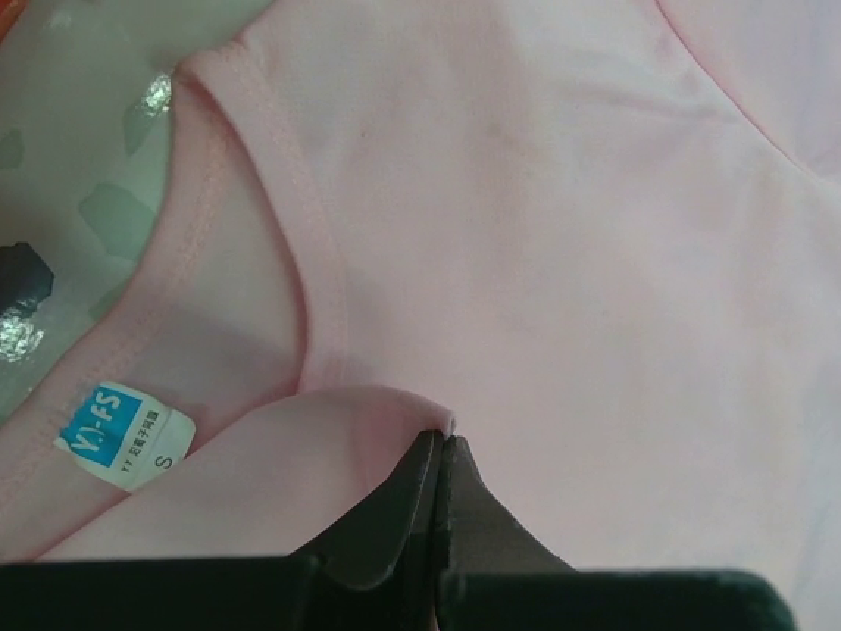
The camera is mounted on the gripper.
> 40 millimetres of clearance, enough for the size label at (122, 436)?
yes
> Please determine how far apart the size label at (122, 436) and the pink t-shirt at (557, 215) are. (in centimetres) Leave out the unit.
14.5
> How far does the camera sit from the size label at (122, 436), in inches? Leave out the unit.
5.7
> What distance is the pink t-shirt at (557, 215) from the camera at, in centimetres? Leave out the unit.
19.5
